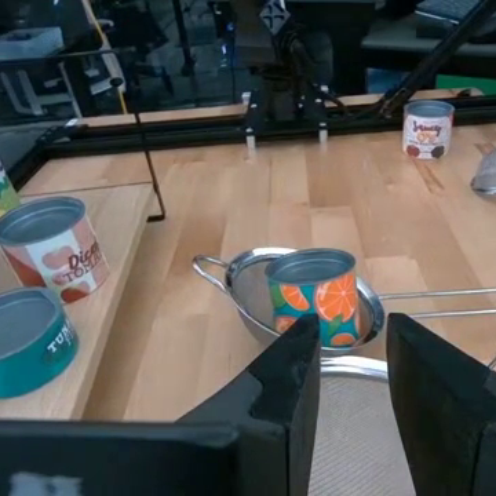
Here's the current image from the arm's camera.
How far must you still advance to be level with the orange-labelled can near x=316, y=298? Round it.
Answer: 17 cm
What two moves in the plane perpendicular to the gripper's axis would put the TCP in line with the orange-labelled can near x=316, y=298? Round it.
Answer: 1 cm to the left, then 7 cm down
